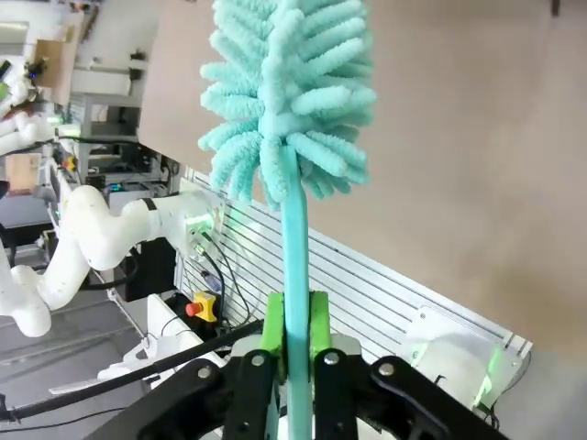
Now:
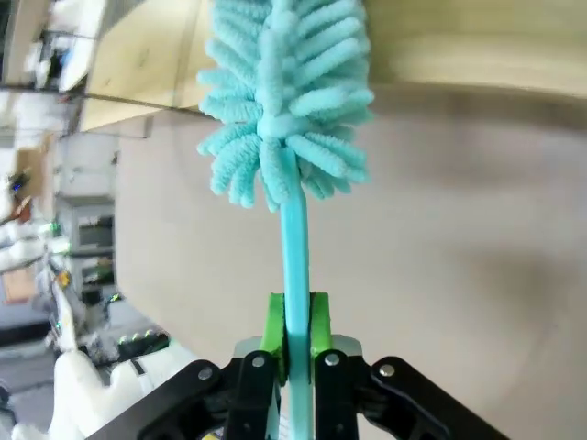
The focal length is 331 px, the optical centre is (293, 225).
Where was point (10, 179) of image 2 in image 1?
[26, 67]
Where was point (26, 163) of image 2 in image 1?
[44, 53]
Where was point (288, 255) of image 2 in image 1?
moved
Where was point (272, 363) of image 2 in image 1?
on the gripper
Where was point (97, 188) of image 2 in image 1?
[107, 88]
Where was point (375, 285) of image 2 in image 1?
[384, 82]
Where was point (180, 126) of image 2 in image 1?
out of view
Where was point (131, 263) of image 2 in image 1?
[158, 109]
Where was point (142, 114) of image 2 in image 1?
out of view
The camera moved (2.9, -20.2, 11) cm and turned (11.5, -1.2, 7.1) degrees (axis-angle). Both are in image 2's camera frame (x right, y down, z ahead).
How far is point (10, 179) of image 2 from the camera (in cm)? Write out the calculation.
Match in image 1: (26, 67)
Lens distortion: too large to triangulate
Estimated depth: about 152.7 cm
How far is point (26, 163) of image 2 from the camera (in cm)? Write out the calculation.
Match in image 1: (44, 53)
Lens distortion: too large to triangulate
Estimated depth: about 163.0 cm
